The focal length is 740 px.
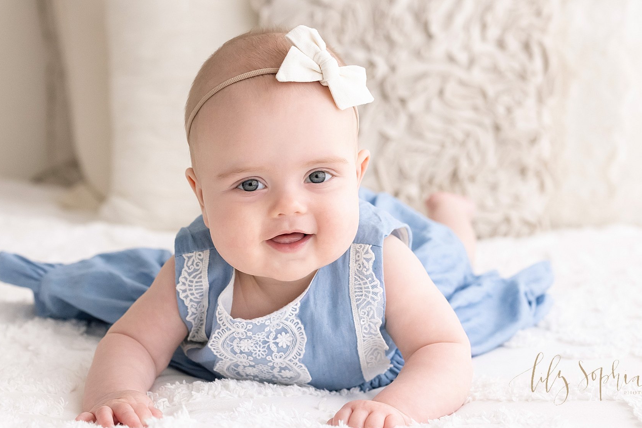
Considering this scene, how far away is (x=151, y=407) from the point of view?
0.71m

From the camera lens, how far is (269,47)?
78cm

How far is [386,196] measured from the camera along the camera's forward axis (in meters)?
1.20

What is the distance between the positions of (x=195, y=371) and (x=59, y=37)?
134 cm

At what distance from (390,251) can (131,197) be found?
81cm

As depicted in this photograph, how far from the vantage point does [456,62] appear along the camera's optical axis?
146 centimetres

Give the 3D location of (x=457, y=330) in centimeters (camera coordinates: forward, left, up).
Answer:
(81, -15, -13)

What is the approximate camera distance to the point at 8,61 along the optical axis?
7.06ft

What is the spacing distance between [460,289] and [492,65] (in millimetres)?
566

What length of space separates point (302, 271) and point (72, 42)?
122 cm

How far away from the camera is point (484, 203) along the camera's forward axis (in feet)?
4.78

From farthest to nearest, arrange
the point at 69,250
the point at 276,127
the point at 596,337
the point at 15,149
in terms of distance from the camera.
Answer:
the point at 15,149, the point at 69,250, the point at 596,337, the point at 276,127

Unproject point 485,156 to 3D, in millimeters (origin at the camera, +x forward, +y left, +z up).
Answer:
(1450, -322, 114)

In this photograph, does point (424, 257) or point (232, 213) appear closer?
point (232, 213)

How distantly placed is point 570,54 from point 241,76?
97cm

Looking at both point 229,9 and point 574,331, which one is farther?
point 229,9

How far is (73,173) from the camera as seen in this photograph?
6.68 ft

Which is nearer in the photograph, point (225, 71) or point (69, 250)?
point (225, 71)

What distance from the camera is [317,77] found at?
0.76m

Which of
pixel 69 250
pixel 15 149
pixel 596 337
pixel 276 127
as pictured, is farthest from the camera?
pixel 15 149

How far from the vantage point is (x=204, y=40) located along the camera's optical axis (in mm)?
1502

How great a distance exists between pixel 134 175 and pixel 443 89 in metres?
0.65

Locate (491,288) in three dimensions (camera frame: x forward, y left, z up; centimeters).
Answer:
(105, -24, -11)
